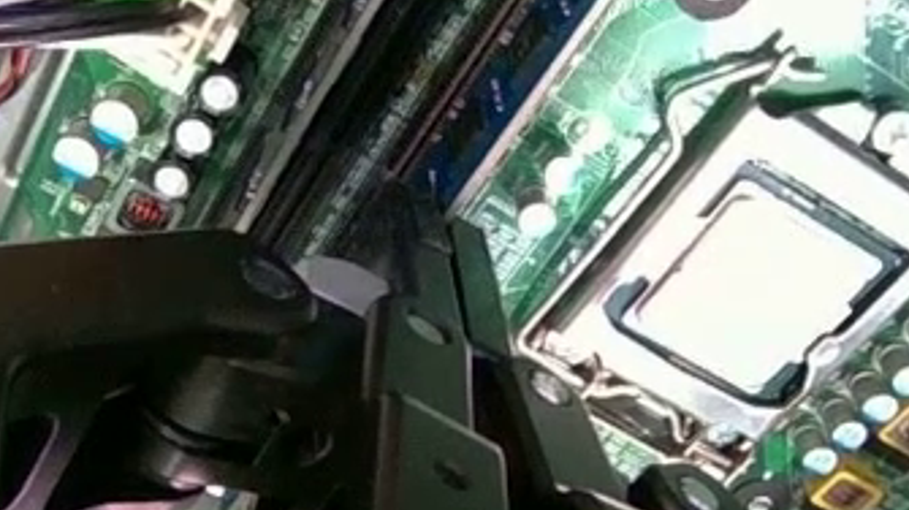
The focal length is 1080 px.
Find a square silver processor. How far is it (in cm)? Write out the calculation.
Pixel: (782, 242)
Endpoints: (651, 394), (859, 150)
Apparent span = √((859 - 651)² + (394 - 150)²) = 321 px
True span ≈ 5.4 cm
Distance from the camera = focal length · true span / apparent span = 1080 · 5.4 / 321 = 18.2 cm
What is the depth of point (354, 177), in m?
0.178
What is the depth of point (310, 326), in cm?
11.8
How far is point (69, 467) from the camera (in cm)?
11.0
